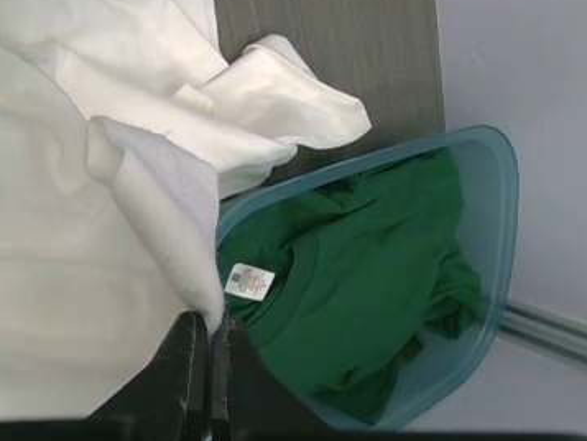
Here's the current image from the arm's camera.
As the crow flies, the green shirt at (370, 270) to pixel (334, 283) is 0.036 metres.
The green shirt at (370, 270) has a depth from the camera of 0.541 metres.
The estimated distance from pixel (548, 60) to pixel (69, 122) is 0.441 metres.
Along the camera's viewing axis, pixel (548, 60) is 0.535 metres out.
